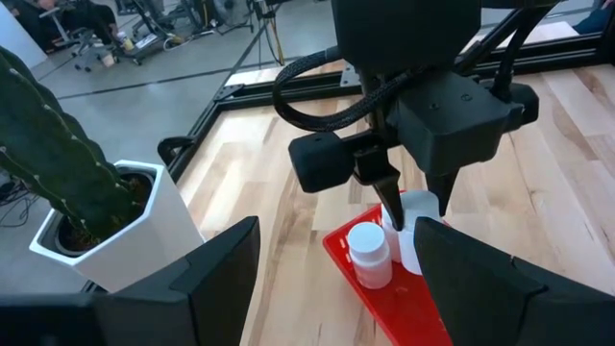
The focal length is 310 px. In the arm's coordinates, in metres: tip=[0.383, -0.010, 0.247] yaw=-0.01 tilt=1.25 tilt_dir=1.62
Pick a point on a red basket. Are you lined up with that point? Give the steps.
Red basket: at (400, 304)
Going straight down, the gripper lands: below the image
Error right in the image ~ 0.038 m
Error up in the image ~ 0.097 m
Image right, in the arm's axes = (cos(yaw), sin(yaw)) = (cos(-0.01), sin(-0.01)) = (1.000, -0.010)
Image up, in the arm's axes = (-sin(yaw), cos(yaw)) = (0.010, 1.000)
Move = error right * image right + error up * image up = 0.038 * (1.000, -0.010) + 0.097 * (0.010, 1.000) = (0.039, 0.097) m
Goal = tip + move = (0.383, -0.010) + (0.039, 0.097) = (0.422, 0.087) m
Distance to move = sqrt(0.039**2 + 0.097**2) = 0.105 m
Lined up (within 0.02 m)? 0.105 >= 0.02, so no
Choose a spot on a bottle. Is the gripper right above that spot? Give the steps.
Bottle: at (370, 255)
Going straight down, the gripper lands: below the image
Error right in the image ~ 0.015 m
Error up in the image ~ 0.114 m
Image right, in the arm's axes = (cos(yaw), sin(yaw)) = (cos(-0.01), sin(-0.01)) = (1.000, -0.010)
Image up, in the arm's axes = (-sin(yaw), cos(yaw)) = (0.010, 1.000)
Move = error right * image right + error up * image up = 0.015 * (1.000, -0.010) + 0.114 * (0.010, 1.000) = (0.016, 0.114) m
Goal = tip + move = (0.383, -0.010) + (0.016, 0.114) = (0.399, 0.104) m
Distance to move = sqrt(0.016**2 + 0.114**2) = 0.115 m
Lined up (within 0.02 m)? 0.115 >= 0.02, so no
